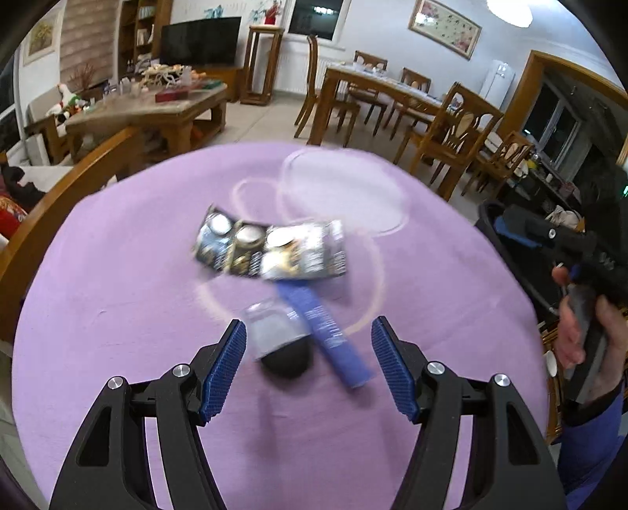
How much farther away does pixel [439, 147] sit than pixel [349, 211]? Use a full sentence.

The depth gap between pixel [349, 211] and the farther pixel [439, 147] is 1242 mm.

What distance separates pixel [283, 327] from the camera? Use a full sentence.

Pixel [283, 327] has a depth from the camera of 148 mm.

Checking: how far is pixel [402, 455] from my camera right now? Use a full sentence.

Pixel [402, 455] has a depth from the camera of 112 mm.

Going by depth from the camera, is pixel [257, 195] the nearer one relative to pixel [331, 99]? (yes/no)

yes

How far off is pixel [143, 229] from whoever took this picture? Use a full sentence.

The z-distance from the camera to pixel [143, 229] is 183 mm.

Measure pixel [402, 455] to pixel [331, 99], straight line. Use a full sentence.

The distance separating pixel [402, 455] and pixel [331, 99] is roughly 2041 mm.

Not the pixel distance, the real one: how far is pixel [257, 195] from pixel [143, 229]? Use a full sentence.

The vector from pixel [257, 195] to pixel [143, 229] has a length of 121 mm.

